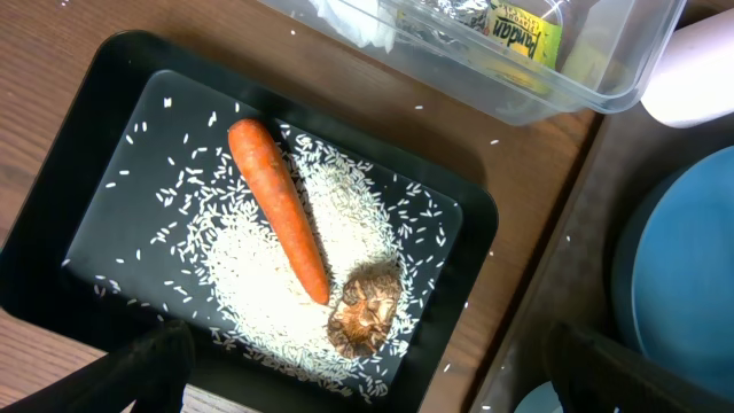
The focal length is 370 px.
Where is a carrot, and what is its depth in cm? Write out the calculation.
Location: (254, 148)
Opposite edges: (240, 122), (328, 299)
Apparent size = √((328 − 240)² + (299 − 122)²) = 198 px
Physical size ≈ 13.3 cm
Depth = focal length × physical size ÷ apparent size = 370 × 13.3 ÷ 198 = 24.9 cm
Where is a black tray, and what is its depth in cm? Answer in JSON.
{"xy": [143, 70], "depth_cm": 25.4}
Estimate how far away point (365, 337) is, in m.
0.26
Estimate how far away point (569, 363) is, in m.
0.09
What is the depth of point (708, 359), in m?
0.29
